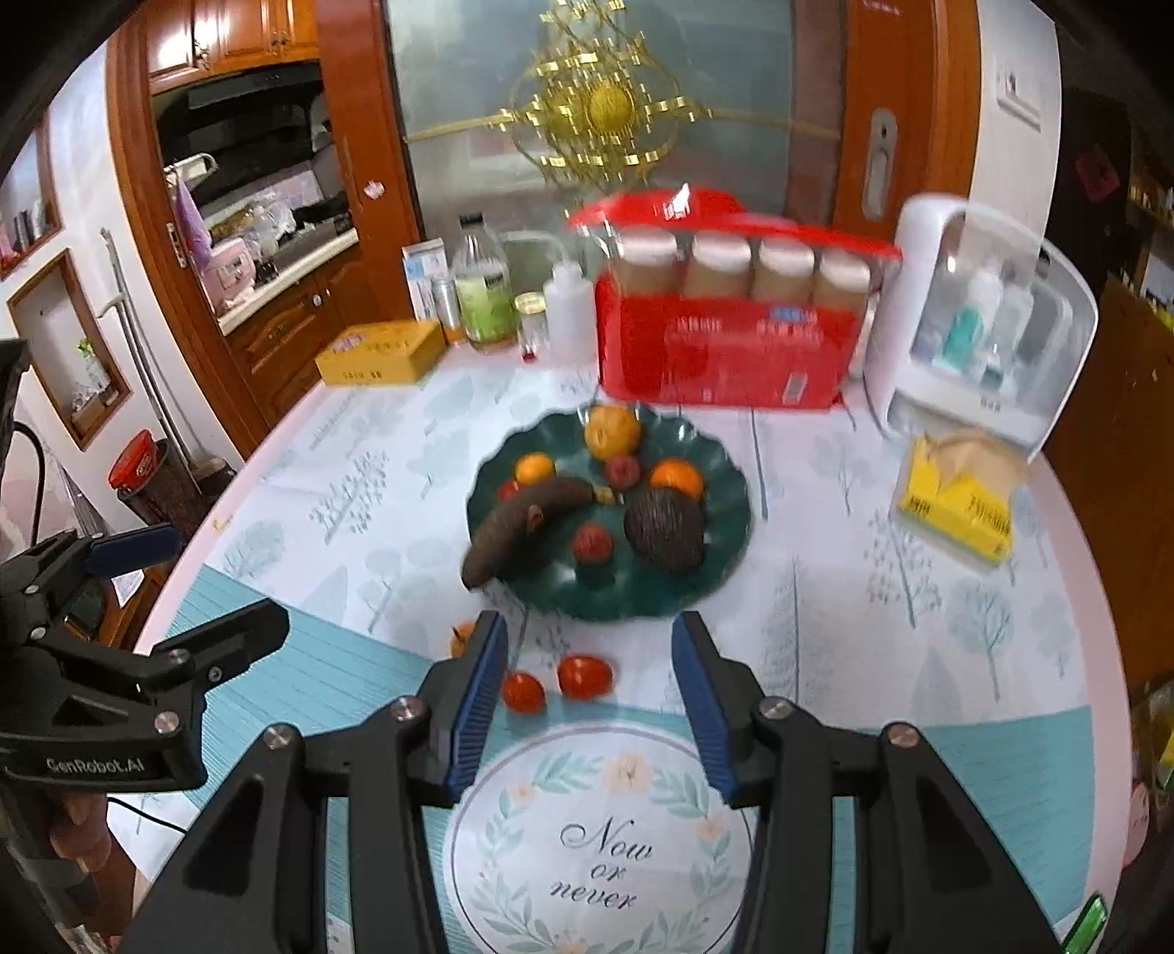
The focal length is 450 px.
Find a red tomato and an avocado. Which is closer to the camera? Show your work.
Red tomato: pixel (585, 677), depth ~ 27.4 cm
Avocado: pixel (662, 521), depth ~ 31.5 cm
Comparison: 27.4 < 31.5
Closer to the camera: red tomato
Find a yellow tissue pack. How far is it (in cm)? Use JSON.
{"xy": [960, 478], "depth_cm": 30.8}
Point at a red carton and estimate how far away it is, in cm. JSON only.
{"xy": [666, 349], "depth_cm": 41.7}
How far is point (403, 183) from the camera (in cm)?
49.1
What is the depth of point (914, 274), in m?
0.31
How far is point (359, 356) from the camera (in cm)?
53.6
